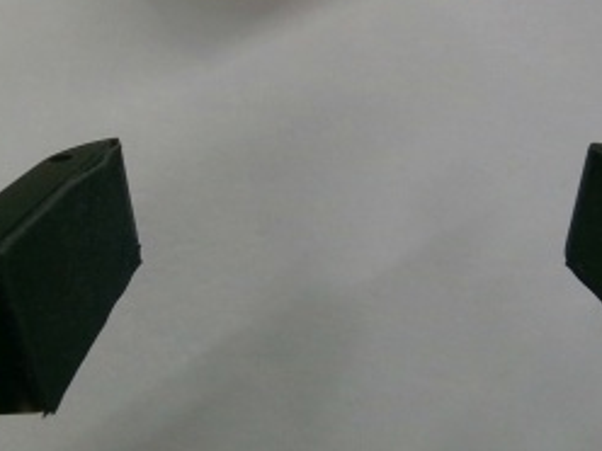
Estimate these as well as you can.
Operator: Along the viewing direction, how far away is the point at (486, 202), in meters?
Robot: That's 0.16m.
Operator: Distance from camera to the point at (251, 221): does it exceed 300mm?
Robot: no
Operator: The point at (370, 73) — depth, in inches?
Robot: 7in.
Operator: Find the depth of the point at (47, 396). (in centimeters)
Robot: 7cm from the camera.
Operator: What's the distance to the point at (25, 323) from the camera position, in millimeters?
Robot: Somewhere near 69mm.
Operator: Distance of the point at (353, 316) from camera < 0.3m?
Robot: yes
